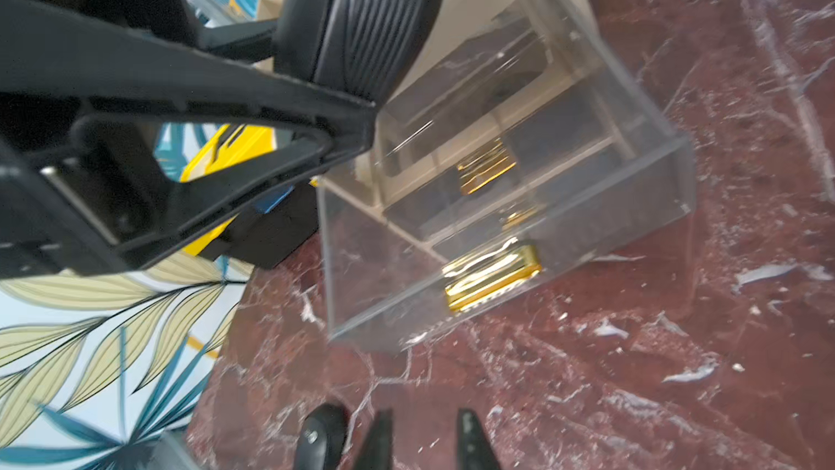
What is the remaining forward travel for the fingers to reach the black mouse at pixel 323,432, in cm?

21.3 cm

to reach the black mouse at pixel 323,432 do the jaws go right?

nope

